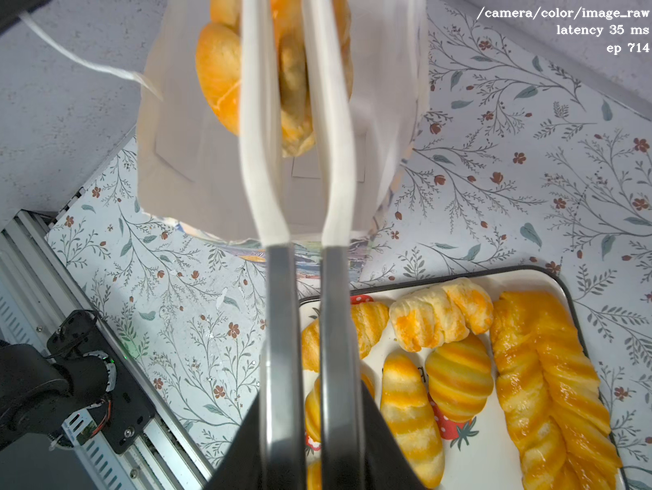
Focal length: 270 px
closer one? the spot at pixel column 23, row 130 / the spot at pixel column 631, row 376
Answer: the spot at pixel column 631, row 376
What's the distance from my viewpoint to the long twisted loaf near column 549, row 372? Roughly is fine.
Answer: roughly 0.32 metres
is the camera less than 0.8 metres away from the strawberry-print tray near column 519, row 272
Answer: yes
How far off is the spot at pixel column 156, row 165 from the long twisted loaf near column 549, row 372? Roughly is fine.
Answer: roughly 0.41 metres
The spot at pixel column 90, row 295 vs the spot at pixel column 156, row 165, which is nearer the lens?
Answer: the spot at pixel column 156, row 165
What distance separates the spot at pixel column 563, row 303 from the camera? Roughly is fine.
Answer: roughly 0.33 metres
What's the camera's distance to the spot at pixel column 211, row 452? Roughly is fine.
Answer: roughly 0.36 metres
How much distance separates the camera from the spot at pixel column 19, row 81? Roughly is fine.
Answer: roughly 0.36 metres
